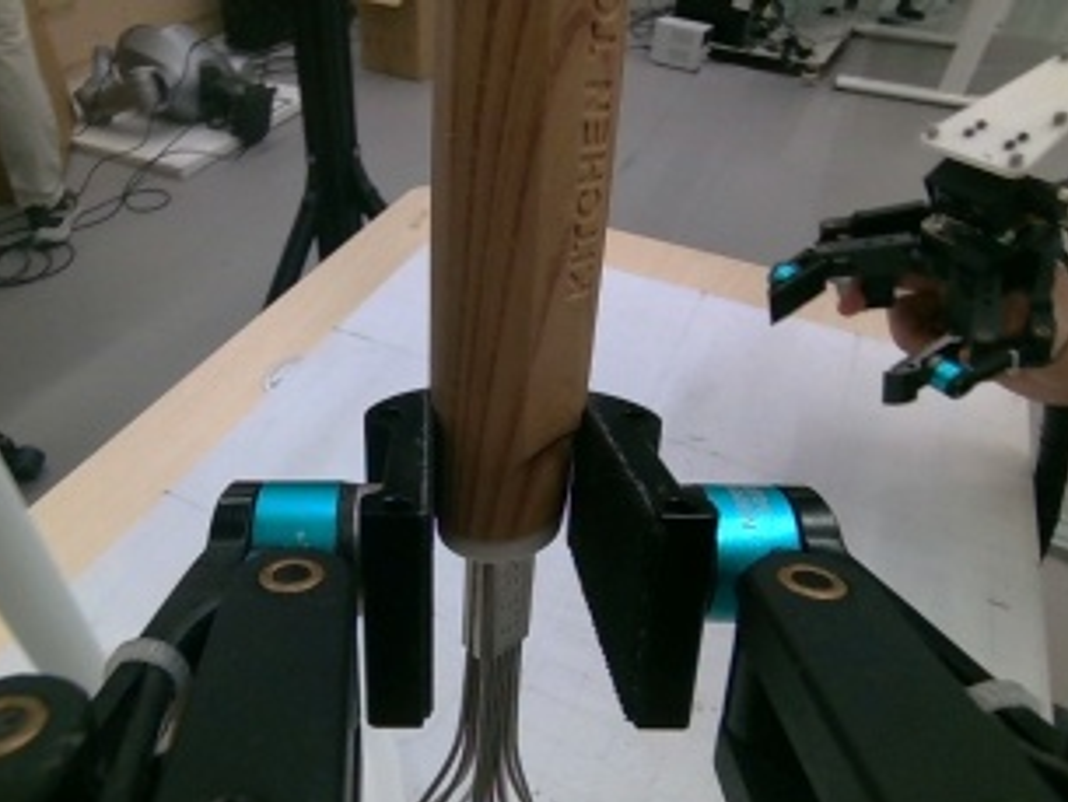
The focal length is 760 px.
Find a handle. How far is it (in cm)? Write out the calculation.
Position in the image: (530, 50)
Edges: (433, 276), (598, 281)
Span in the image = sqrt((598 - 433)^2 + (281 - 276)^2) = 165 px
Physical span: about 1.8 cm
Depth = focal length * physical span / span in the image = 760 * 1.8 / 165 = 8.3 cm
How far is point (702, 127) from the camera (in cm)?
257.2
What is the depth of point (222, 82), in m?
2.305
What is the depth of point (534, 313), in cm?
8.1
